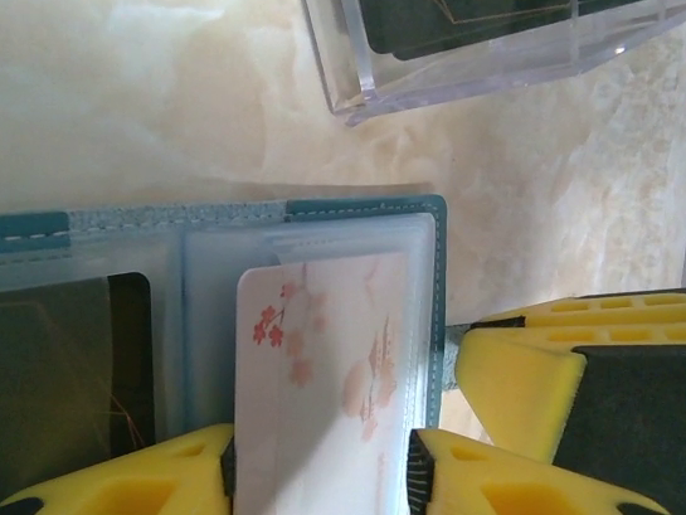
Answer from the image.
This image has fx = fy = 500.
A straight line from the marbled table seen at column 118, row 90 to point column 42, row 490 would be 5.9 centimetres long.
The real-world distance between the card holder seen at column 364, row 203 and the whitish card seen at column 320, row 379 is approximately 4.5 centimetres.
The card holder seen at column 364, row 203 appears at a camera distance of 12.3 centimetres.
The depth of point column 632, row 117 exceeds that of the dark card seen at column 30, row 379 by 21.2 centimetres.
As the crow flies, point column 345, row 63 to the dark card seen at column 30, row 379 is 8.8 centimetres.
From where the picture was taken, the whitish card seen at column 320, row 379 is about 10.2 centimetres away.
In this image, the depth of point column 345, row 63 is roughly 11.2 centimetres.
